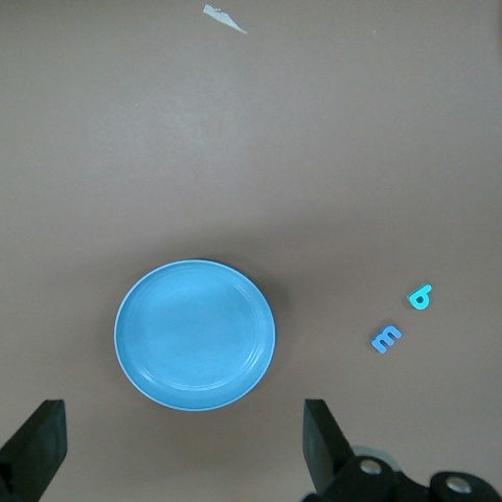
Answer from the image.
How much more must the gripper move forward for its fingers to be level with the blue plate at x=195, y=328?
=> Roughly 347 mm.
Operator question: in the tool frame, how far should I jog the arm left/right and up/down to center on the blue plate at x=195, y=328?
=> 11 mm to the left, 62 mm down.
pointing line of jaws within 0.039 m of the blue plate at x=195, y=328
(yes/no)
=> No.
